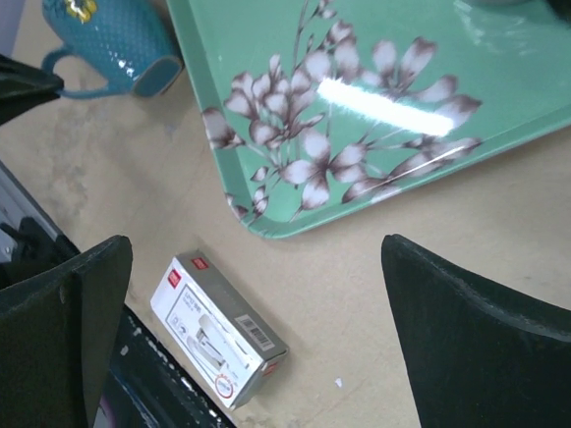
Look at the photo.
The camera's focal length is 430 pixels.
Starting at the tray seen at (370, 81) in the picture, would you move down or up to reach the mug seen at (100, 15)? Return JSON.
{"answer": "up"}
In the photo, does the mug lie right or left of the tray seen at (370, 81)? Return JSON.
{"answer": "left"}
in this photo, which way does the tray seen at (370, 81) have to slide to end up at the small box seen at (230, 344): right or left? Return JSON.
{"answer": "left"}
With the gripper camera view in mind, would the small box seen at (230, 344) be wider than 90 millimetres? Return JSON.
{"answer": false}
With respect to the picture, does the mug head down or up to reach the small box seen at (230, 344)? Return JSON.
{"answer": "down"}
